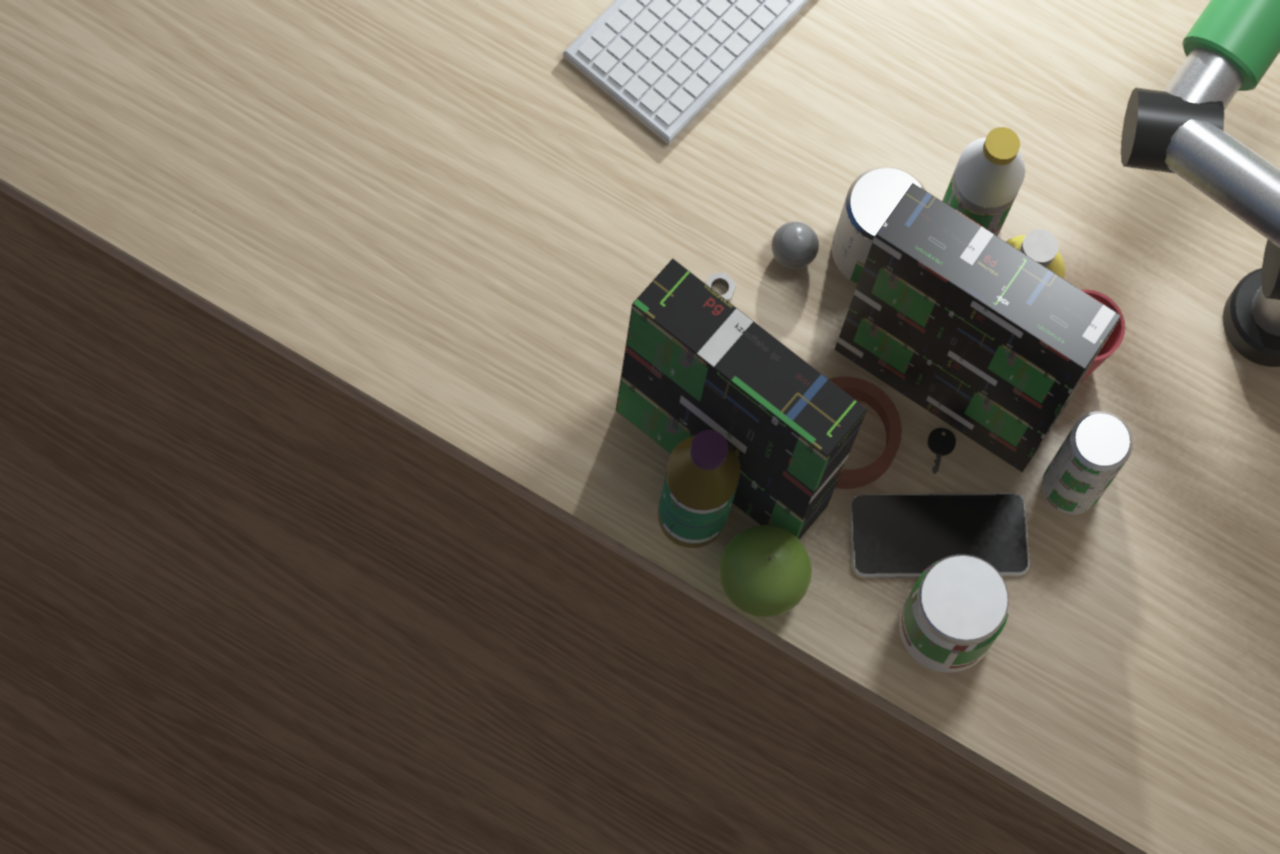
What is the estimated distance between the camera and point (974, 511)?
250.4 centimetres

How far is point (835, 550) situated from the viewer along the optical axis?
249.3 centimetres

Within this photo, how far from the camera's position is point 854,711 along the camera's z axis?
129.82 inches

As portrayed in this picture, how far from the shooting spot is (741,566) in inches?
95.06

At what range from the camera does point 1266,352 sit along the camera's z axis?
8.339 ft

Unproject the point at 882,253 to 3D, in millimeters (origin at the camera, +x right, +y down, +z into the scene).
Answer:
(197, -141, 2319)

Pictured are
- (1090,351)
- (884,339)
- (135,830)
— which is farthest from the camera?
(135,830)

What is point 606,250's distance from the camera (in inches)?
101.21

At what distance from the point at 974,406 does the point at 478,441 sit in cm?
43.3

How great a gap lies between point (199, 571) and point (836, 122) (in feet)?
3.499

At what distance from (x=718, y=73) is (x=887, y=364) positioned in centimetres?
32.4

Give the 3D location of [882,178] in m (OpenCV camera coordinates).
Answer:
(0.211, -0.216, 2.489)

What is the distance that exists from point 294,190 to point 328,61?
0.430 feet

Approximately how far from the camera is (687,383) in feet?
7.656

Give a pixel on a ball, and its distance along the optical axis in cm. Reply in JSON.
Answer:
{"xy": [795, 245], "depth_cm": 253.8}

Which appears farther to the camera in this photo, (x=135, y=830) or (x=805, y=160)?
(x=135, y=830)

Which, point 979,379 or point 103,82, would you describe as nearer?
point 979,379

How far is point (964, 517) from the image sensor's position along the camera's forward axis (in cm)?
250.1

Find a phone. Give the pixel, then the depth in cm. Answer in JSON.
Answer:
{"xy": [936, 532], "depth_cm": 249.5}
